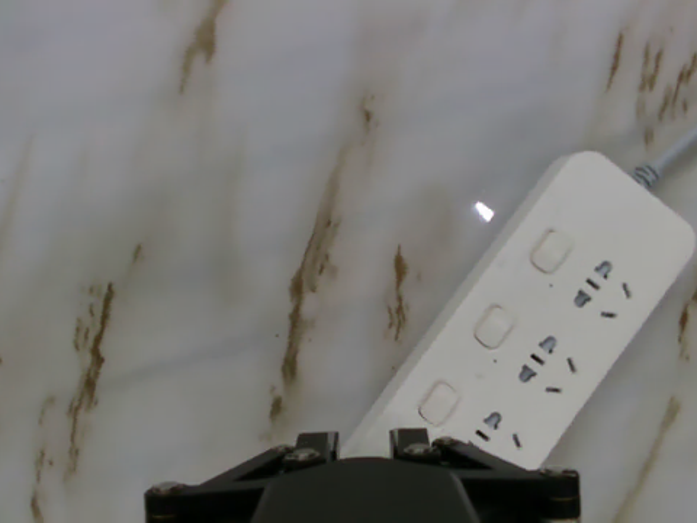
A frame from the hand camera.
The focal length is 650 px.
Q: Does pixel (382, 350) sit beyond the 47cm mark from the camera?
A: no
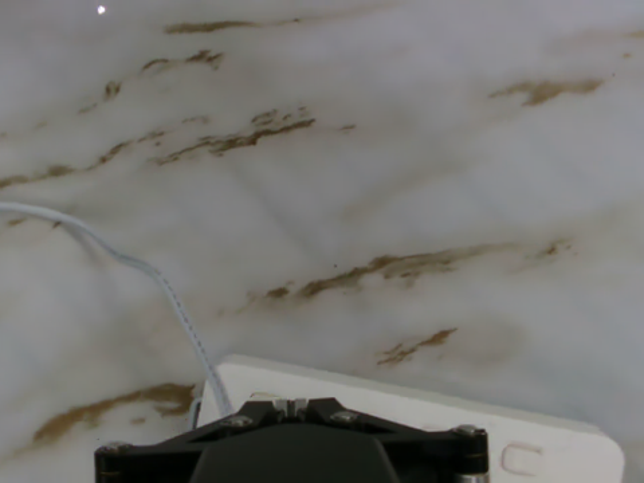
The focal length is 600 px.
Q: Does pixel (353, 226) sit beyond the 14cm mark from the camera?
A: yes
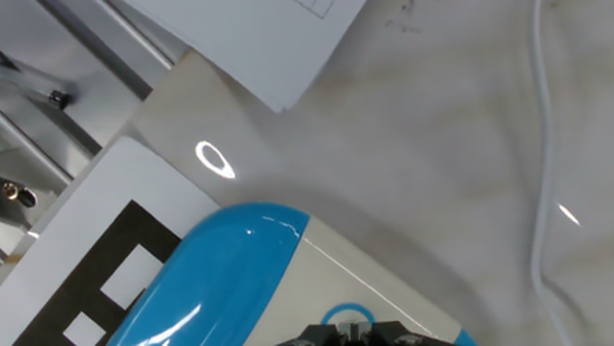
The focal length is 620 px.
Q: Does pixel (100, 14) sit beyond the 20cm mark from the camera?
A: yes
